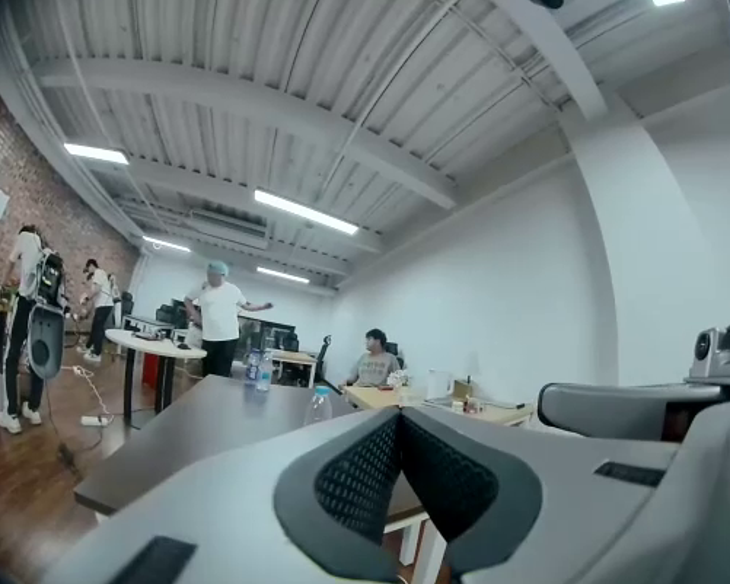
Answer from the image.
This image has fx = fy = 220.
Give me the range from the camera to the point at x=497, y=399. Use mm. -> 1484 mm
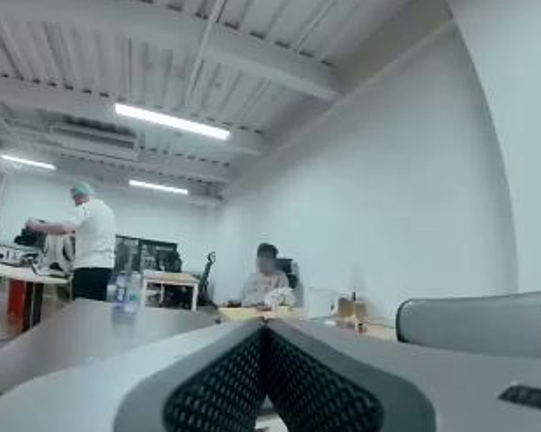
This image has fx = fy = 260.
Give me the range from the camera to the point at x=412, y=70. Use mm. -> 1739 mm
